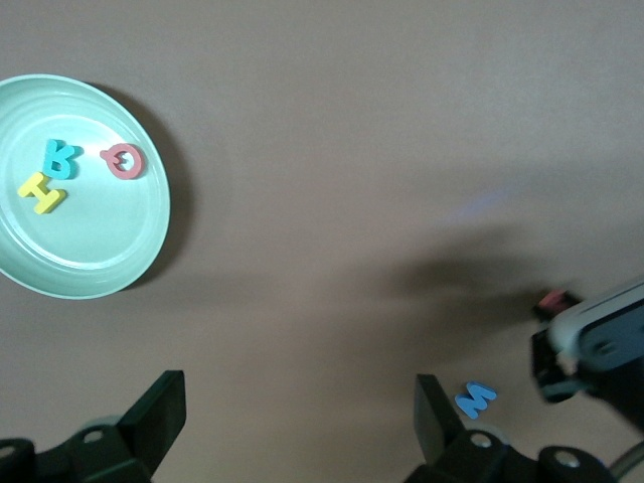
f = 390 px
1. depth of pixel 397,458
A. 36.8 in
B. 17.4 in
B. 17.4 in
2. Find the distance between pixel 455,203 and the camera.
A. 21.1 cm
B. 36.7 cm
B. 36.7 cm
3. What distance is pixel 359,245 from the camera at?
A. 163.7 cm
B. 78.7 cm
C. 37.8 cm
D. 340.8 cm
C. 37.8 cm
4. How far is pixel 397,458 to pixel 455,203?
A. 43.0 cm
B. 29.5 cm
B. 29.5 cm
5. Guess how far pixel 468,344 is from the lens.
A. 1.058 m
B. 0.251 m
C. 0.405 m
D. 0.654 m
C. 0.405 m
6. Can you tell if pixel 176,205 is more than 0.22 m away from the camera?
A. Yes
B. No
A. Yes
